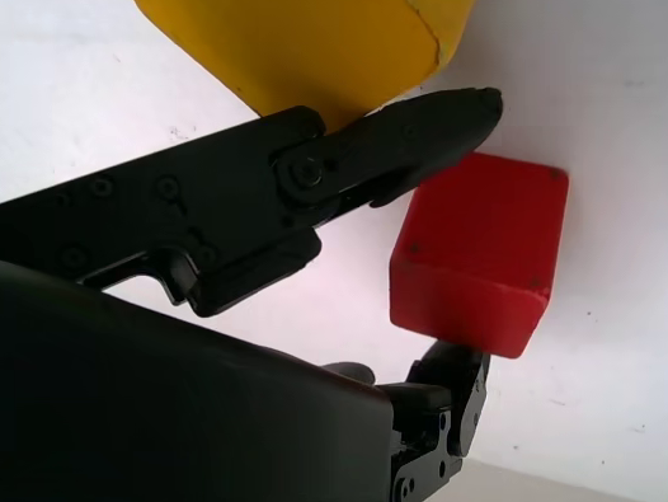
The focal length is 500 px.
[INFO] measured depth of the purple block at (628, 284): can't see any purple block
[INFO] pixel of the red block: (478, 257)
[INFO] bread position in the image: not visible
